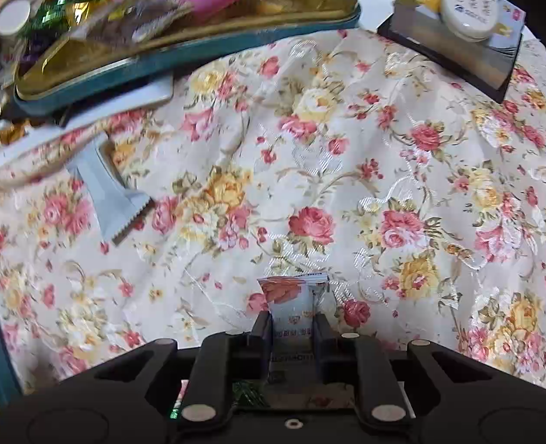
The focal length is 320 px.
From this vantage point, how far off is the spot at pixel column 67, row 290? Roughly is fine. -> 19 centimeters
The spot at pixel column 57, row 347 — depth? Roughly is fine. -> 18 centimeters
What distance separates the spot at pixel column 379, row 0 from the camera? Roughly is fine. -> 26 centimeters
When you look at this photo, can you tell me which of the two, the spot at pixel column 370, row 3 or the spot at pixel column 518, row 196, is positioned farther away from the camera that took it? -> the spot at pixel column 370, row 3
The spot at pixel column 518, row 196 from the spot at pixel column 370, row 3, distance? Roughly is fine. -> 23 centimeters
What's the as-the-crow-flies distance from the spot at pixel column 145, row 78 to the spot at pixel column 67, row 290? Roughly is fine. -> 17 centimeters
How far off is the spot at pixel column 341, row 65 from whoever took this picture? Roughly is fine. -> 22 centimeters
